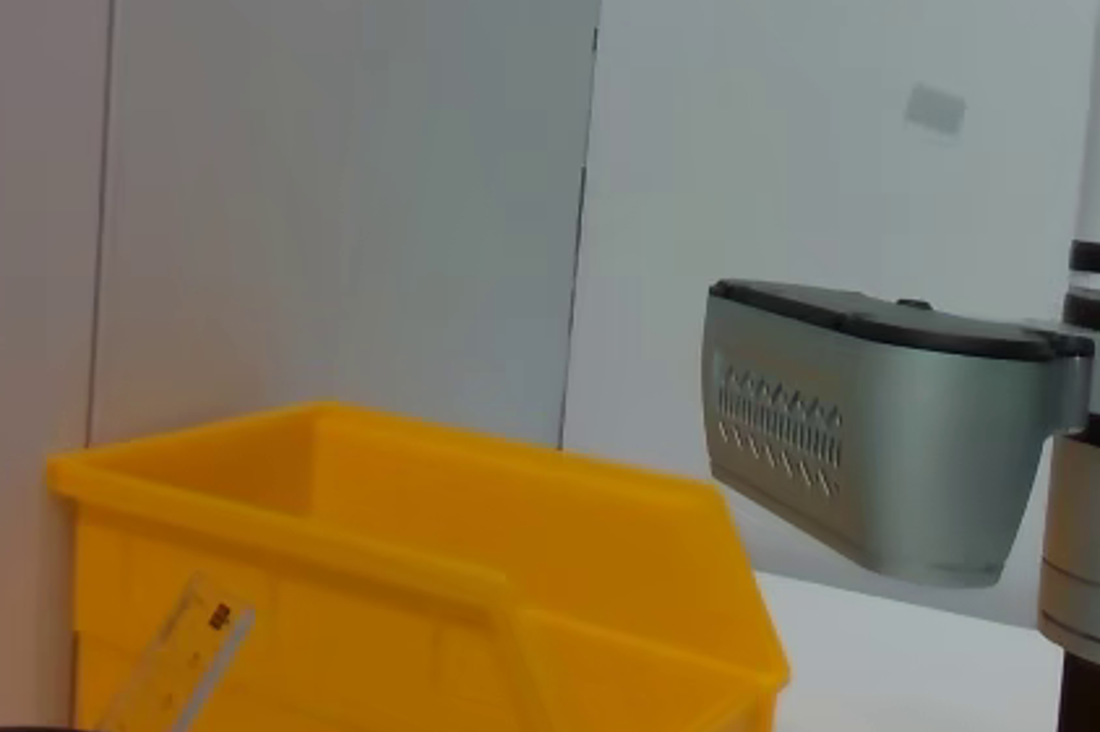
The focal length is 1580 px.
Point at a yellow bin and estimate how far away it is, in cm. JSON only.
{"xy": [512, 652], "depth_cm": 44.4}
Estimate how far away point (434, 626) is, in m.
0.458
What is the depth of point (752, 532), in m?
0.883
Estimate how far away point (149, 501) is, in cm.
50.5
